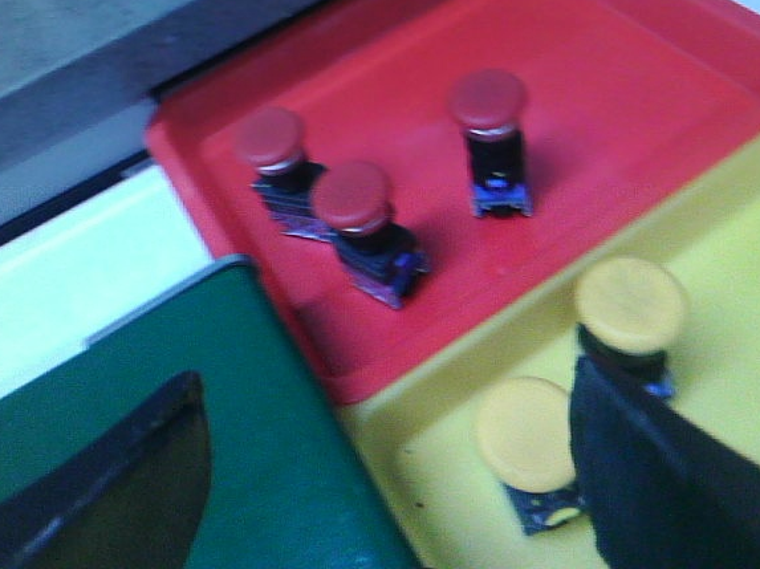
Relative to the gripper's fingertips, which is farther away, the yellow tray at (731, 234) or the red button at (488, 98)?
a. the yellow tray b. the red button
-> a
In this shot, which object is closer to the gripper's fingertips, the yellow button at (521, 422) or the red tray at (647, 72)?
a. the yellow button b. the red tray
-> a
